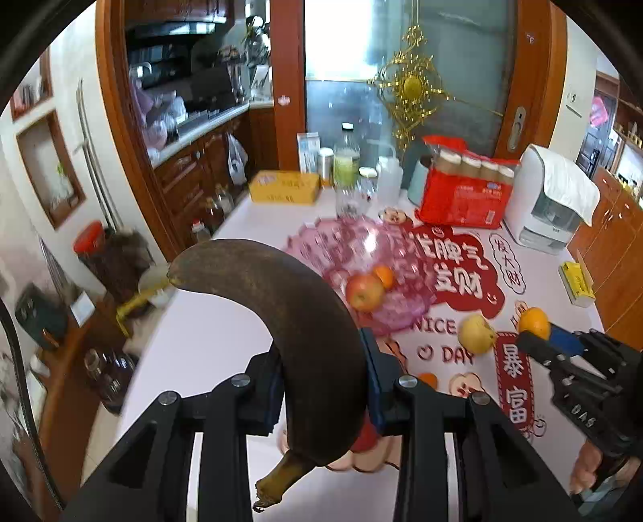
**Question:** What width must the gripper clear to close on the apple at pixel (365, 288)?
**Answer:** About 2.6 inches

**Question:** How far apart are the apple at pixel (365, 288) and the orange at pixel (385, 272) in real space, point to point?
**Answer:** About 2.8 inches

**Question:** How far does the orange at pixel (385, 272) lie from the point of view of this shot?
**Answer:** About 17.2 inches

**Question:** Estimate depth: the yellow box at pixel (271, 185).
**Answer:** About 25.0 inches

